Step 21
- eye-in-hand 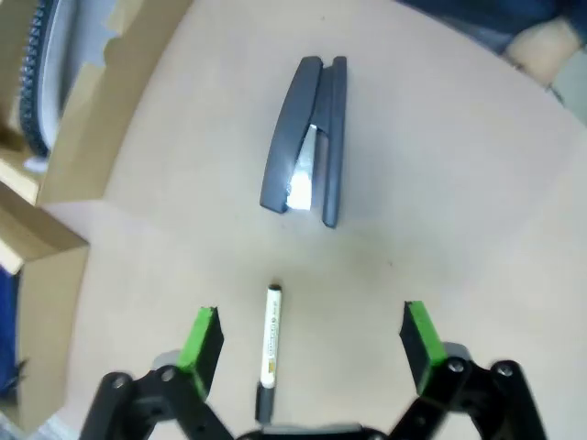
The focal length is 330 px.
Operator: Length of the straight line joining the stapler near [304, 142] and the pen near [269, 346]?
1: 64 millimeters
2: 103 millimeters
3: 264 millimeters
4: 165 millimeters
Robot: 4: 165 millimeters
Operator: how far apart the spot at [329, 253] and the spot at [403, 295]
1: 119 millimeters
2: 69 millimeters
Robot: 2: 69 millimeters
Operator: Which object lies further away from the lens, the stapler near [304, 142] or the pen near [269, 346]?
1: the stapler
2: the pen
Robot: 2: the pen
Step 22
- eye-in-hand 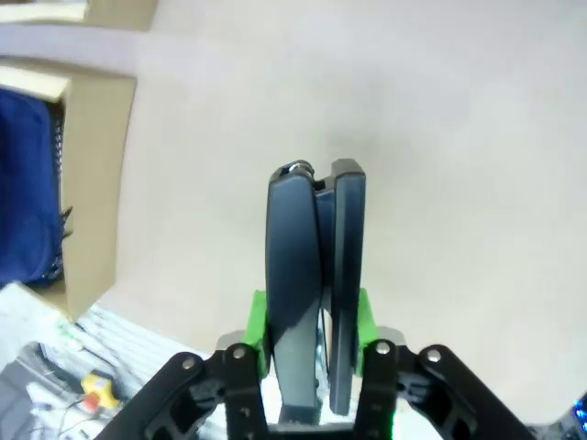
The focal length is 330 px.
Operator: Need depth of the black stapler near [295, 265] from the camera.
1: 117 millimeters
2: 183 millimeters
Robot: 1: 117 millimeters
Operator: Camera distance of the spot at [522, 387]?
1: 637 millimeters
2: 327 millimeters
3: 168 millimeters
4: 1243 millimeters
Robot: 2: 327 millimeters
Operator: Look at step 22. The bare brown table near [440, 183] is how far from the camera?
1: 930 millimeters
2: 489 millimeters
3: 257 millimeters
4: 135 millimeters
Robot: 3: 257 millimeters
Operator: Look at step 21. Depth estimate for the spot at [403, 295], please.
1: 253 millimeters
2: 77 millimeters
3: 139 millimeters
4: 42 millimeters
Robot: 1: 253 millimeters
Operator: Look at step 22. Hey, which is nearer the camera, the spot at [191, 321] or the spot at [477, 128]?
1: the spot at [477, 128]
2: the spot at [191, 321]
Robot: 1: the spot at [477, 128]
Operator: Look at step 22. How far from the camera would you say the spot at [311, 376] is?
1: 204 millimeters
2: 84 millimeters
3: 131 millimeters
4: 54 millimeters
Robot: 3: 131 millimeters
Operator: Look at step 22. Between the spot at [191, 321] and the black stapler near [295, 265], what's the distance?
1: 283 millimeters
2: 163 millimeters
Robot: 1: 283 millimeters
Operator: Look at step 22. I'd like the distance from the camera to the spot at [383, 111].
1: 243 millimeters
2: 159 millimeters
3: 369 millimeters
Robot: 1: 243 millimeters
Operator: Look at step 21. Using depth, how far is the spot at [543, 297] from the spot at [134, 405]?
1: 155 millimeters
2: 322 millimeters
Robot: 2: 322 millimeters
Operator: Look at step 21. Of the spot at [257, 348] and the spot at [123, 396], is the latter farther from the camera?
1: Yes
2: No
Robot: 2: No
